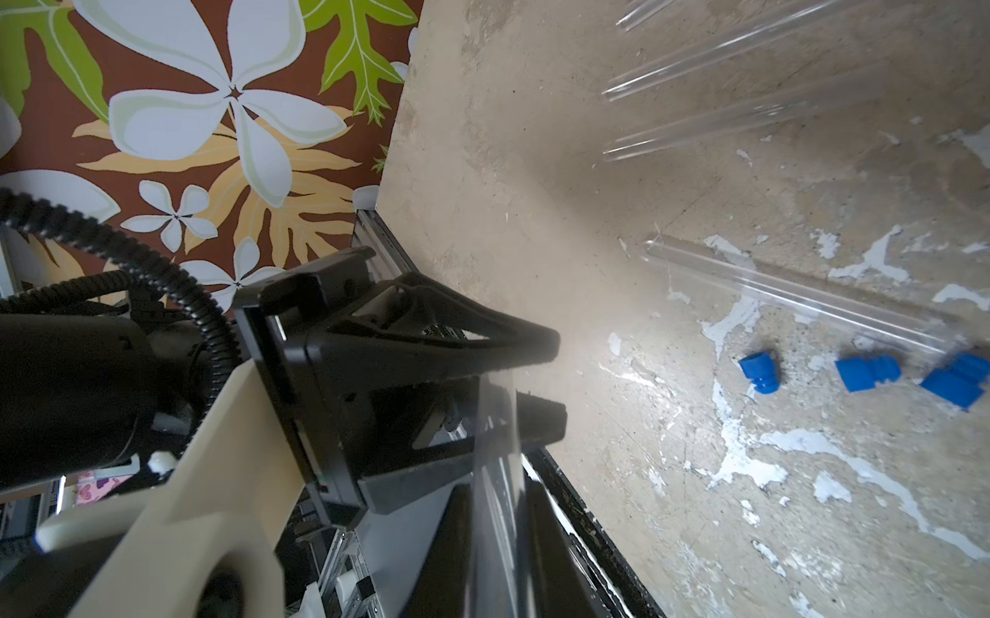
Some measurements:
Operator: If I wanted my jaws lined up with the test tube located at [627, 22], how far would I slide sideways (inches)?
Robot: right: 3.9 in
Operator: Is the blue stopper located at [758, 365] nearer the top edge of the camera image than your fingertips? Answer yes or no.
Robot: yes
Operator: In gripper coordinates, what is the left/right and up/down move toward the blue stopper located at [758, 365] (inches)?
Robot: right: 6.0 in, down: 1.2 in
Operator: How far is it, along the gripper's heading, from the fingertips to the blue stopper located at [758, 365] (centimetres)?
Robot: 10.6 cm
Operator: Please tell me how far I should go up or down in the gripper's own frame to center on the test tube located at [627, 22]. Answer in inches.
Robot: up: 5.9 in
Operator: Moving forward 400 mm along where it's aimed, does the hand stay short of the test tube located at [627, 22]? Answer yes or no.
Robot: no
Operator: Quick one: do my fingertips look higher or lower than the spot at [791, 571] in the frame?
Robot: higher
